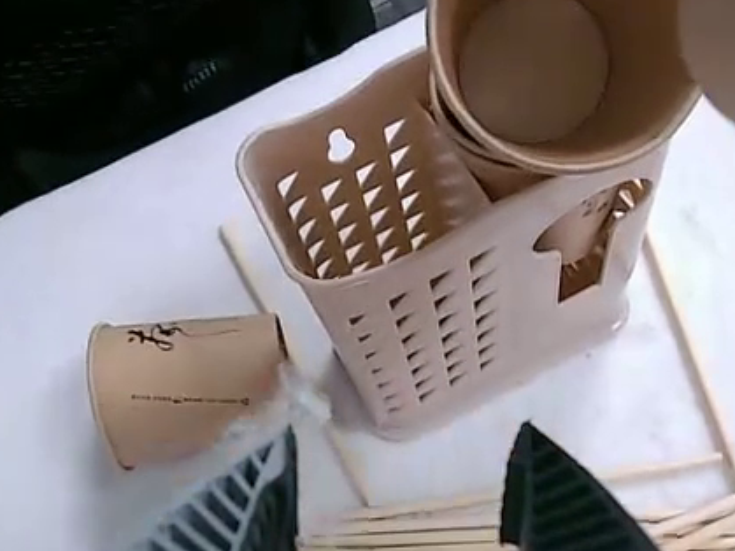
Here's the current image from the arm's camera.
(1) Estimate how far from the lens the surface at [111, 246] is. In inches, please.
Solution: ~16.8 in
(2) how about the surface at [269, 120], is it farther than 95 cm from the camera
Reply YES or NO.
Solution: NO
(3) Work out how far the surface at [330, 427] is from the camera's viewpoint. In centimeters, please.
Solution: ~36.8 cm
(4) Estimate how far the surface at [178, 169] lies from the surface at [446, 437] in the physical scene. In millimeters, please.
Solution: ~211 mm
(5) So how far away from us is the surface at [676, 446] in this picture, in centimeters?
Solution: ~35.2 cm
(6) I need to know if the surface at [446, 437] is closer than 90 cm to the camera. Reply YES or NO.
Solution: YES
